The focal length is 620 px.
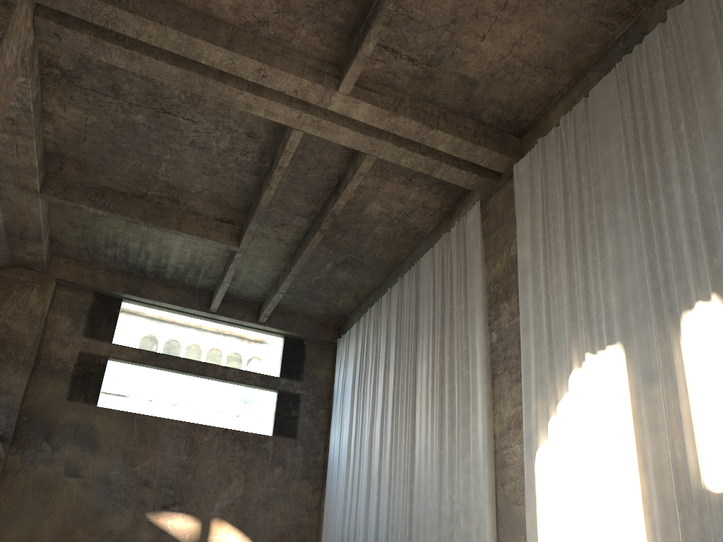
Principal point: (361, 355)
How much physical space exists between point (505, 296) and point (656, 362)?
152 inches

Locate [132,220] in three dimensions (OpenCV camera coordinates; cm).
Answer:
(-509, -298, 1377)

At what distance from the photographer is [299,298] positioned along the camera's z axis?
17840 mm

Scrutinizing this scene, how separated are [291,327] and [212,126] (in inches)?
306

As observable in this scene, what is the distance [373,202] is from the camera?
44.4 ft

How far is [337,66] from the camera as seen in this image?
10.2 metres

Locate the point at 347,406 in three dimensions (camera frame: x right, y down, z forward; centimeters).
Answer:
(-37, 139, 1661)

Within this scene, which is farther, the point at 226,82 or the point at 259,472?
the point at 259,472

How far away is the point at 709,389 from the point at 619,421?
4.20 ft

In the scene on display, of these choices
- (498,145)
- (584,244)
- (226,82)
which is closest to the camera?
(584,244)

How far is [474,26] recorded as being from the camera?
940cm

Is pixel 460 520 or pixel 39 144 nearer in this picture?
pixel 460 520

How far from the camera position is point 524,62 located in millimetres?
9940

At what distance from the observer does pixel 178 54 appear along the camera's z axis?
9.88 metres

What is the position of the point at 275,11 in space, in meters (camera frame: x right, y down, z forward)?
(-1.31, -5.19, 9.38)

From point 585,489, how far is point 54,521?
1241 centimetres

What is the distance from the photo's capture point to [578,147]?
9520 millimetres

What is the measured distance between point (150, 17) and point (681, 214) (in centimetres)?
780

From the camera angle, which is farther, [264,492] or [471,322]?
[264,492]

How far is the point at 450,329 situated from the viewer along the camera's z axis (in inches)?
476

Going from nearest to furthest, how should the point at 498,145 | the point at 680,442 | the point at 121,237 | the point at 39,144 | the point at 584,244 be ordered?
1. the point at 680,442
2. the point at 584,244
3. the point at 498,145
4. the point at 39,144
5. the point at 121,237

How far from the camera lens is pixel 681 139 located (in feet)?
25.1

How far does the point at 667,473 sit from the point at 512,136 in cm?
708
